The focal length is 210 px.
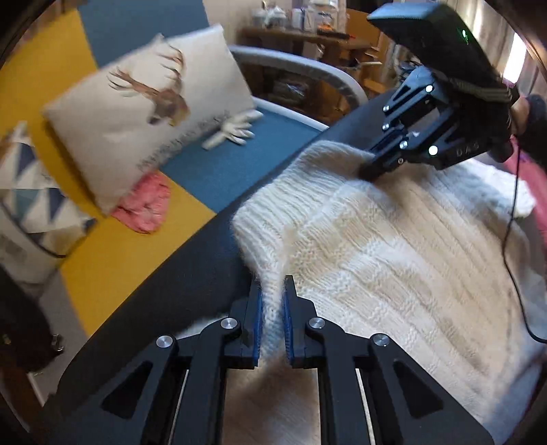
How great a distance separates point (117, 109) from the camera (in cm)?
27.9

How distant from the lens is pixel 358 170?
0.17 m

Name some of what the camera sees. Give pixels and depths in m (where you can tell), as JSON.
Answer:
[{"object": "thin black cable", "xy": [503, 251]}, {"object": "white knit sweater", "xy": [393, 246], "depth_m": 0.134}, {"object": "dark table", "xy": [191, 274], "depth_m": 0.146}]

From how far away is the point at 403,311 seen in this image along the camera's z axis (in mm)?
111

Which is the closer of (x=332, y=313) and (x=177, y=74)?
(x=332, y=313)

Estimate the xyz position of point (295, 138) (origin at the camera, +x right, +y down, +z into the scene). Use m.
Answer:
(0.061, -0.228, 0.496)

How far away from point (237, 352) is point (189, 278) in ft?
0.31

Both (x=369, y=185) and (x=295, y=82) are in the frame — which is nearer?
(x=369, y=185)

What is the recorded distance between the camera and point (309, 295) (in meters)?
0.12

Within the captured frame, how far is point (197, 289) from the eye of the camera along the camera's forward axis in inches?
5.48

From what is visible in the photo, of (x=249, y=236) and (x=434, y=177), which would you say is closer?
(x=249, y=236)

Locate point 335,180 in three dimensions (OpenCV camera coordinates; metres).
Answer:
(0.051, -0.038, 0.160)

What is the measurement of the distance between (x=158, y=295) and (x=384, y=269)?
16.4 cm

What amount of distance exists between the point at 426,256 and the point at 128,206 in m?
0.50

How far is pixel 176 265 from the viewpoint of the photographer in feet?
0.49

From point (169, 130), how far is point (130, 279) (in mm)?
317

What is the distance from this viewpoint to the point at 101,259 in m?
0.32

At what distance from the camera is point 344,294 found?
118 mm
